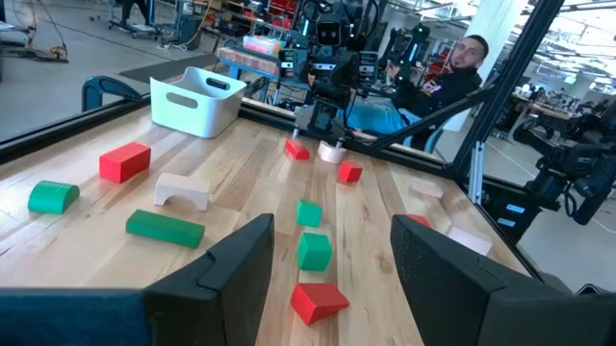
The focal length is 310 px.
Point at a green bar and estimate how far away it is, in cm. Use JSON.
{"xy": [150, 225], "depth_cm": 32.4}
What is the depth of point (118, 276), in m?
0.276
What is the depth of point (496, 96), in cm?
69.5
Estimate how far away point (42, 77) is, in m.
2.896
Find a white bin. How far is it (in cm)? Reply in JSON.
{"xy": [197, 101], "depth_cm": 54.9}
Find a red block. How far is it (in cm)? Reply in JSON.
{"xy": [125, 161], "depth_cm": 39.2}
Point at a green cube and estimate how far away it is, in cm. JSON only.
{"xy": [315, 248], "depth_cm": 34.8}
